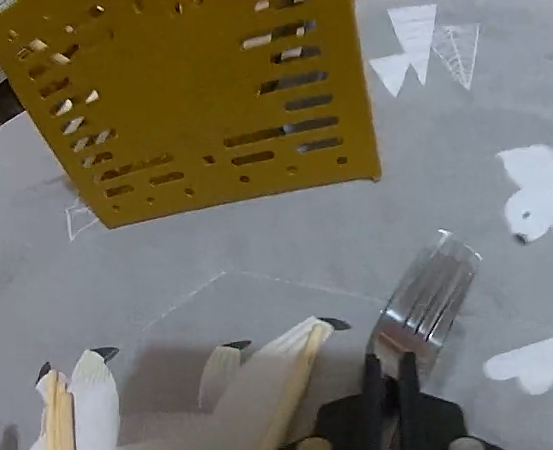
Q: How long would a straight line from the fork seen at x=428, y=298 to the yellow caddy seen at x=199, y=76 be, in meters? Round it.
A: about 0.12 m
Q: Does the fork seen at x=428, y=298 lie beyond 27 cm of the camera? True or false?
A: false
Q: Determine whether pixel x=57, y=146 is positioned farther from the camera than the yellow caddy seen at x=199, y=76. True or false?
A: true
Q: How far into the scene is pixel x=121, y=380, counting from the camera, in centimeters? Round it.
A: about 16 cm
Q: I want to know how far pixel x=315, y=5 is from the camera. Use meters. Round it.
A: about 0.14 m
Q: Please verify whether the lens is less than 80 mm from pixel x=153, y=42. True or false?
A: false
